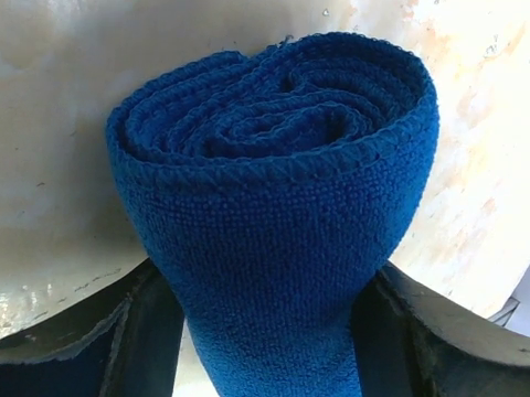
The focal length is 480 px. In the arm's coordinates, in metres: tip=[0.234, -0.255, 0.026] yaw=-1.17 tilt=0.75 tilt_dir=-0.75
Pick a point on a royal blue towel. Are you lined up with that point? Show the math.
Royal blue towel: at (274, 143)
Spot straight below the gripper: (227, 221)
Gap right in the picture ≈ -0.013 m, ignoring height (the point only appears right of the landing spot because of the viewpoint)
Gap up in the picture ≈ 0.050 m
Picture right, in the arm's axes = (cos(yaw), sin(yaw)) = (cos(-1.17), sin(-1.17)) = (0.390, -0.921)
Picture up, in the arm's axes = (-sin(yaw), cos(yaw)) = (0.921, 0.390)
Move = gap right × picture right + gap up × picture up = -0.013 × (0.390, -0.921) + 0.050 × (0.921, 0.390) = (0.041, 0.031) m
New position = tip + move = (0.234, -0.255) + (0.041, 0.031) = (0.275, -0.224) m
Distance to move = √(0.041² + 0.031²) = 0.051 m
Lined up (within 0.02 m)? 0.051 ≥ 0.02, so no
